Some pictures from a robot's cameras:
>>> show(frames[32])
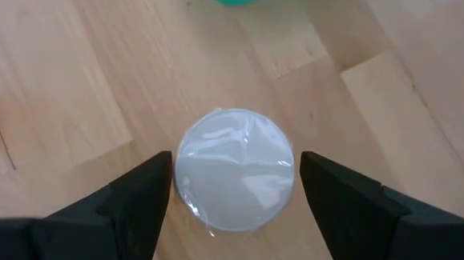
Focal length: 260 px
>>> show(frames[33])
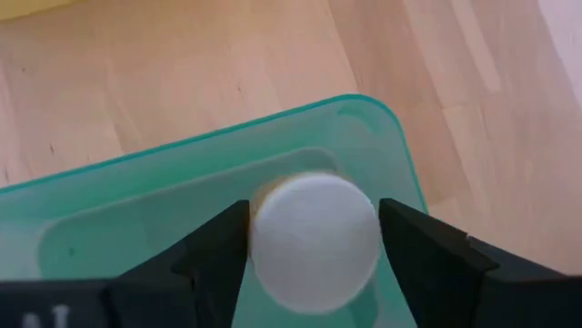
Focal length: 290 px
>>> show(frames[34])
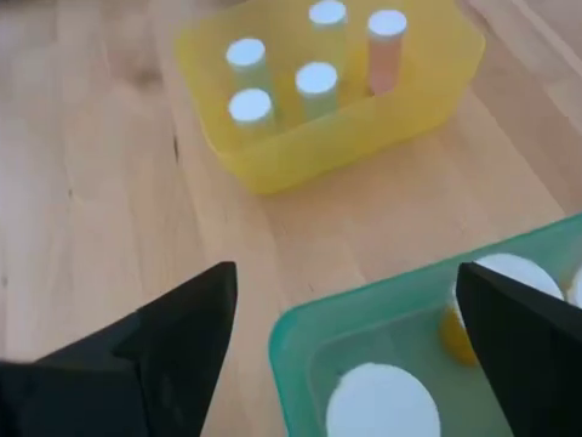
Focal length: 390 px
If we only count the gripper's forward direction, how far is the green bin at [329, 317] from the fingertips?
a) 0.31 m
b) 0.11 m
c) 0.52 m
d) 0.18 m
b
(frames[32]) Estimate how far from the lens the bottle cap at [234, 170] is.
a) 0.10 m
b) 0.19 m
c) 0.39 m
a
